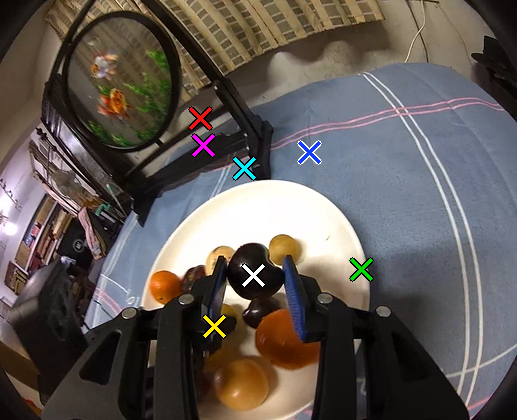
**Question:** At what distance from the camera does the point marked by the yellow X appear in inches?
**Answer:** 2.9

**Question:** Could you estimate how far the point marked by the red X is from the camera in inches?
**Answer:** 11.3

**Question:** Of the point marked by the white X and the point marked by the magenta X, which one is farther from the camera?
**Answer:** point marked by the magenta X

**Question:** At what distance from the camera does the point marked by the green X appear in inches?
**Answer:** 4.4

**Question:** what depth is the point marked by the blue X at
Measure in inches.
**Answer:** 9.7

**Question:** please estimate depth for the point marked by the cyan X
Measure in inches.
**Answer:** 12.8

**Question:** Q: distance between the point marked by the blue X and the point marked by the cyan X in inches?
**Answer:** 4.7

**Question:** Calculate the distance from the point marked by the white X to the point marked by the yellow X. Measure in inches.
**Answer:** 1.6

